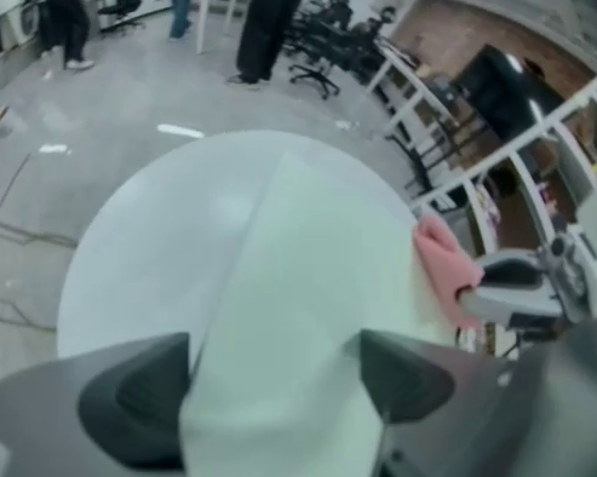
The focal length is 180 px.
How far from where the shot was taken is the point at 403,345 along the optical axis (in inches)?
2.47

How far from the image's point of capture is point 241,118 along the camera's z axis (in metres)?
1.105

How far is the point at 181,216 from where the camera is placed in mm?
143

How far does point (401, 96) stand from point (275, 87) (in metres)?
2.459

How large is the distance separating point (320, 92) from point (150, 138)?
1805 mm

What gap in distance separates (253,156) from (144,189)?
12.1 centimetres

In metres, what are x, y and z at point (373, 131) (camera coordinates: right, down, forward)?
(0.898, -1.249, 1.933)

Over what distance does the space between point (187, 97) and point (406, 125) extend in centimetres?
289.3

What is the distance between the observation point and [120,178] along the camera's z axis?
644 millimetres

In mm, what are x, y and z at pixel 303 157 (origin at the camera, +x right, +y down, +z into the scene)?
(8, -104, 226)

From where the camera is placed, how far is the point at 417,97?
153.8 centimetres

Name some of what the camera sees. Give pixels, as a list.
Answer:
- sheet (298, 298)

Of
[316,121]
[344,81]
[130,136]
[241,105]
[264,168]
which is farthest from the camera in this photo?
[344,81]

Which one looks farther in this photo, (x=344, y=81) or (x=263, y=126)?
(x=344, y=81)

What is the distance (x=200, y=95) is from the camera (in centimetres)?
103.4

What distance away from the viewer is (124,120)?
725 mm

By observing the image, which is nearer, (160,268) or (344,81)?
(160,268)

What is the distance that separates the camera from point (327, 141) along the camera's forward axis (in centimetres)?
141.7
